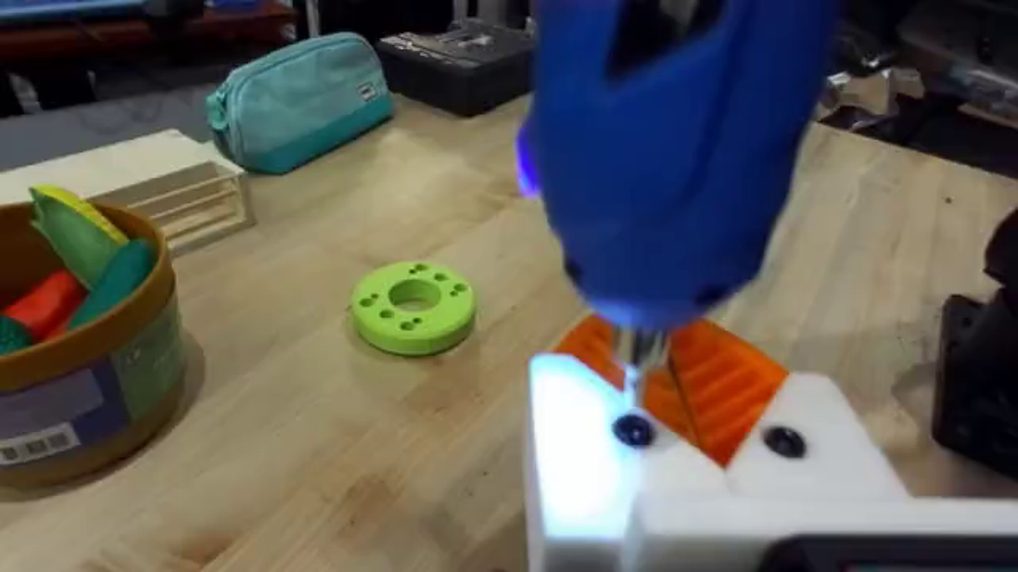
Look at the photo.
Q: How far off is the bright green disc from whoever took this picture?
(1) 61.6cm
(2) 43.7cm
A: 2
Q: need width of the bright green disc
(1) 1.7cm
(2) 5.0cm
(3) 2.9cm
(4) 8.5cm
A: 4
